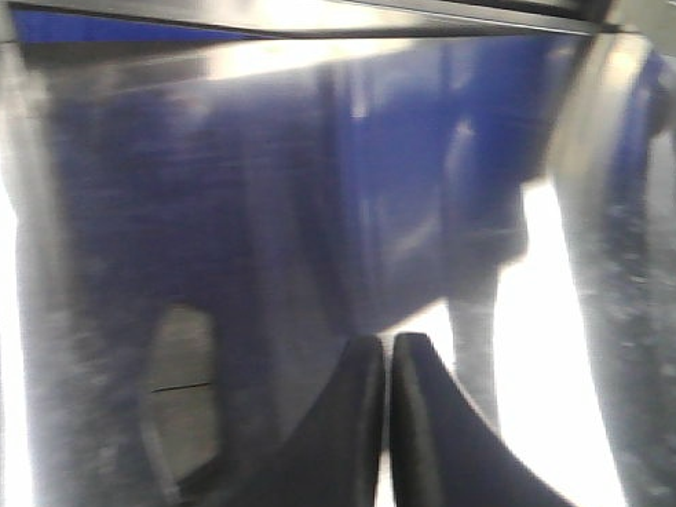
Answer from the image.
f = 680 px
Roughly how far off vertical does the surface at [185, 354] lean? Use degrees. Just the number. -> 86
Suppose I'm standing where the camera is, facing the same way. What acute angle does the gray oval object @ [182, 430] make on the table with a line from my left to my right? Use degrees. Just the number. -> 80
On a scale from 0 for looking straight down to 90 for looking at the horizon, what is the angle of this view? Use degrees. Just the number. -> 41
